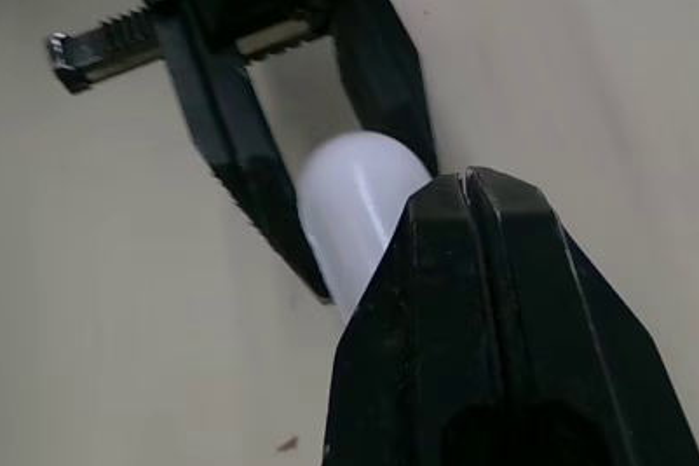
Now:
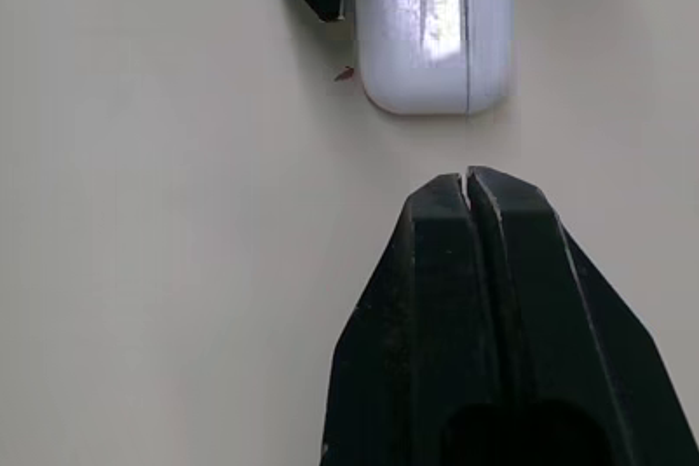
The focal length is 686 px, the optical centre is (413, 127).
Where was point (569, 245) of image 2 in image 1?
on the gripper
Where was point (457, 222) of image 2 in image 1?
on the gripper
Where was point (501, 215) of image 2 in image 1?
on the gripper
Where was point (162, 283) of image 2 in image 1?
out of view
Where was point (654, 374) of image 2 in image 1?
on the gripper
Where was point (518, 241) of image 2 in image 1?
on the gripper
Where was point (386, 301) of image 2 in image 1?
on the gripper
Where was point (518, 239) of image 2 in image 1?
on the gripper
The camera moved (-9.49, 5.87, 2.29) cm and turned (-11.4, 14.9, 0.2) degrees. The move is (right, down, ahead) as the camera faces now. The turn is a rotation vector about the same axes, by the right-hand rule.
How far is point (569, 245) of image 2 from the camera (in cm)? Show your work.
In image 1: it moves with the camera, so can't triangulate
Depth by eye ≈ 7.3 cm
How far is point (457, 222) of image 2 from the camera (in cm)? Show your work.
In image 1: it moves with the camera, so can't triangulate
Depth by eye ≈ 7.6 cm
